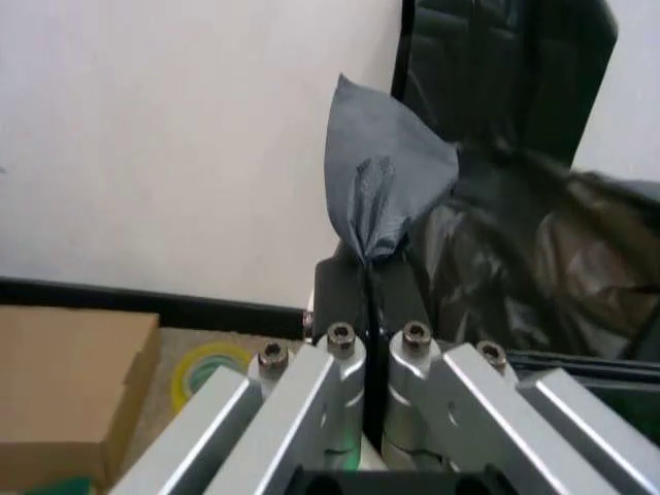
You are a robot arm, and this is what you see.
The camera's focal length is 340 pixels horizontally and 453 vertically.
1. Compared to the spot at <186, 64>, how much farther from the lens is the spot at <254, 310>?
Something like 12.4 cm.
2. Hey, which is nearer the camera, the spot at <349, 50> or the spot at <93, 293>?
Going with the spot at <349, 50>.
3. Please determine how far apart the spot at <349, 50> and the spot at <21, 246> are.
They're about 57.3 cm apart.
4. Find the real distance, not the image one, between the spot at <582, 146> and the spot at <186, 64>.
Close to 63.9 cm.
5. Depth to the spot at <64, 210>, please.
Around 52.0 cm.
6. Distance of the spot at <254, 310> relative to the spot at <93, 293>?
The distance is about 27.2 cm.
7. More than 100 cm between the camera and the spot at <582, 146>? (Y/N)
N
